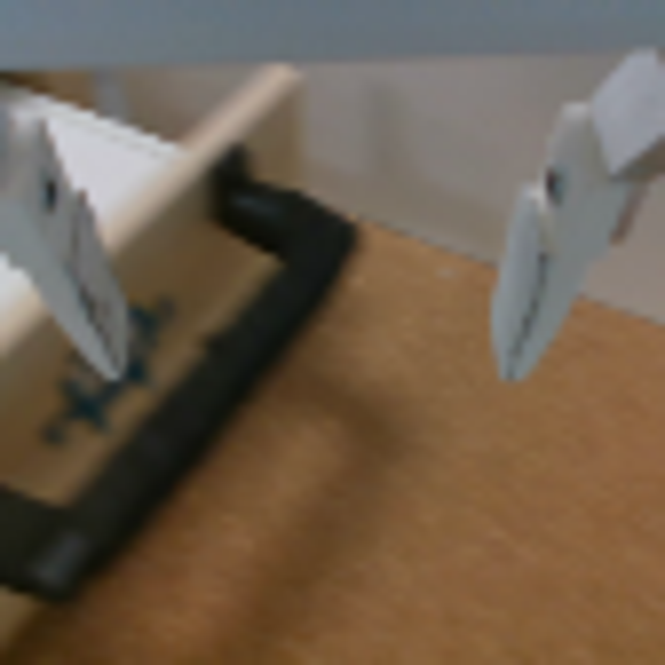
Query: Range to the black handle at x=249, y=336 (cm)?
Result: Roughly 34.6 centimetres from the viewpoint.
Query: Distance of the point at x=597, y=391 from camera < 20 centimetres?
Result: no
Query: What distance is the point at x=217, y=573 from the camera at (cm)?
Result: Somewhere near 45.1 centimetres.
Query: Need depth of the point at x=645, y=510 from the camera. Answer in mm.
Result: I'd say 472 millimetres.
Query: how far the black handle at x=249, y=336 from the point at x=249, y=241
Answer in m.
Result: I get 0.065 metres.
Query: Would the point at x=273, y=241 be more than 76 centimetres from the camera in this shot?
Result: no
